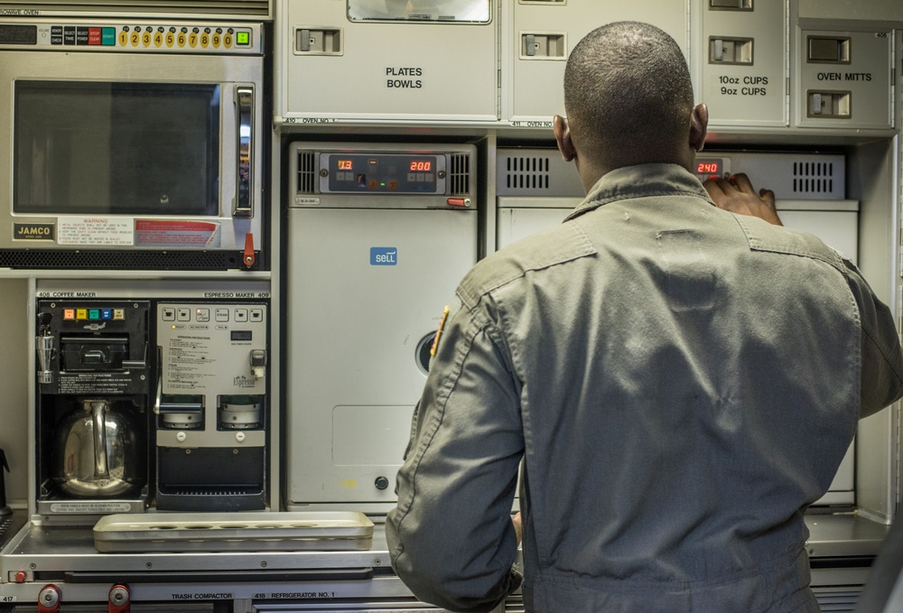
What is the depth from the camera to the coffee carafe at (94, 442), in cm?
261.5
